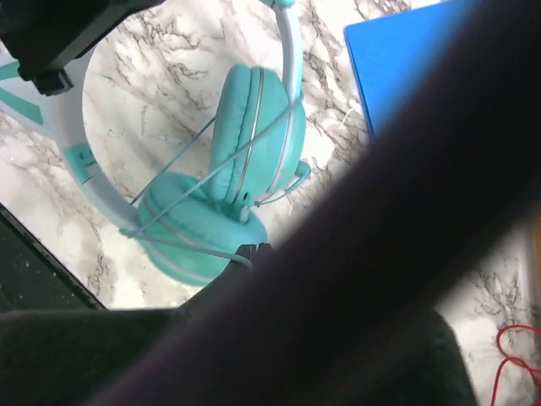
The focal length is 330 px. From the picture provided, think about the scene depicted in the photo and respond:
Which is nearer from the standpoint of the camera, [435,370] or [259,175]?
[435,370]

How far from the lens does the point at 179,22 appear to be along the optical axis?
0.981 feet

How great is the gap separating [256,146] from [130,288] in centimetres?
21.2

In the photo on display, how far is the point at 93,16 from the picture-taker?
0.10m

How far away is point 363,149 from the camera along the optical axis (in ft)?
1.12

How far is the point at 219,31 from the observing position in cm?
30.6

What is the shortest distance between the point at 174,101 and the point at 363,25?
198 millimetres

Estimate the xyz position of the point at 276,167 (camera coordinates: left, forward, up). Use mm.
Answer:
(-2, 202, 23)

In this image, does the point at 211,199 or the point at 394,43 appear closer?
the point at 211,199

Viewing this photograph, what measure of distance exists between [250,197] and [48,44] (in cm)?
12.5

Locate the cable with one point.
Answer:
(175, 158)

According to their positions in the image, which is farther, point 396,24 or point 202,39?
point 396,24

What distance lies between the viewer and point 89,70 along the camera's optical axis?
291mm

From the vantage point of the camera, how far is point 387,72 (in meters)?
0.33

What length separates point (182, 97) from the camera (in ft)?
1.01

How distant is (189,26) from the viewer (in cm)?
30.1

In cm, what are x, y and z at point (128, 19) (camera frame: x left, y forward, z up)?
(12.9, 29.2, 16.5)

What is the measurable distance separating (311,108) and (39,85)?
0.24m
